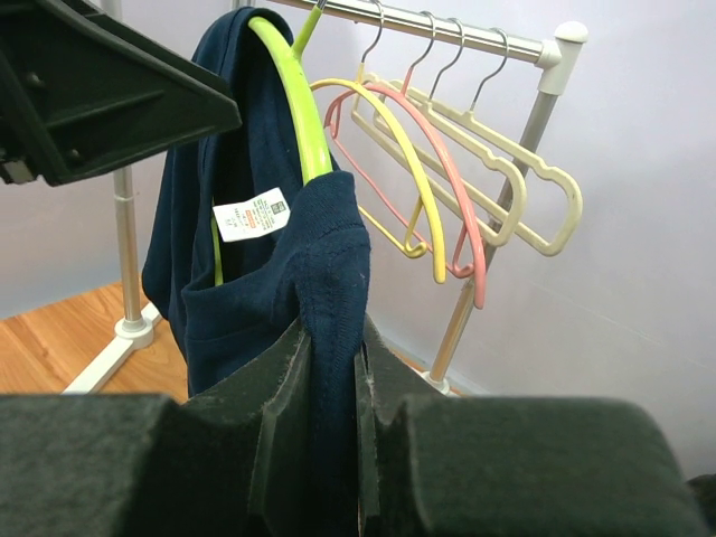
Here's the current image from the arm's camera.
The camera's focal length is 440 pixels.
[INFO] the spot at x=630, y=333 depth value: 61.8 cm
[INFO] the spot at x=327, y=401 observed depth: 10.8 cm
[INFO] measured depth of the spot at x=188, y=234: 26.1 cm
[INFO] straight-line distance the spot at x=327, y=401 to the spot at x=662, y=74: 61.6 cm
